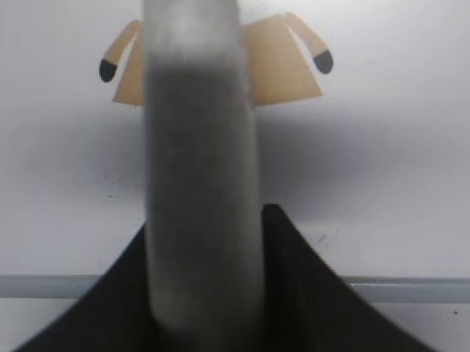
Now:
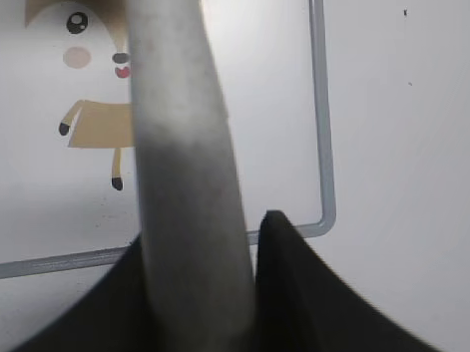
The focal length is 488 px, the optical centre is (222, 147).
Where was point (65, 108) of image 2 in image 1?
[111, 35]
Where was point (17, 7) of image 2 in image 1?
out of view
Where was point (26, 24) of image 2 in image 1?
out of view
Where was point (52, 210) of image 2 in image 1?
[90, 209]
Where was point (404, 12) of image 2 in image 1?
out of view
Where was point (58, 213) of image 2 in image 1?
[99, 215]
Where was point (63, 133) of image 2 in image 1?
[106, 77]
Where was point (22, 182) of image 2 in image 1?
[44, 160]
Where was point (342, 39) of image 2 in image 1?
out of view
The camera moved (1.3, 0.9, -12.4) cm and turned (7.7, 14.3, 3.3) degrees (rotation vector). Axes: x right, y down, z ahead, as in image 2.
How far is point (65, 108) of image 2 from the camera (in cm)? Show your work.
Same point in image 1: (111, 35)
Lens distortion: small
Without the rotation = (111, 35) rotated by (-7.7, -14.3, -3.3) degrees = (-29, 106)
Shift in x = -29 − 65 = -94 px
Pixels from centre = -29 − 222 = -251 px
Depth = (focal length × move right − pixels from centre × move ahead) / shift = (488 × 1.3 − (-251) × (-12.4)) / (-94) = (634.4 − 3112.4) / (-94) = -2478 / (-94) = 26.4 cm
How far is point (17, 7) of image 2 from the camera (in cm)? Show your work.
Same point in image 1: out of view, so can't triangulate
Estimated depth ≈ 24.9 cm
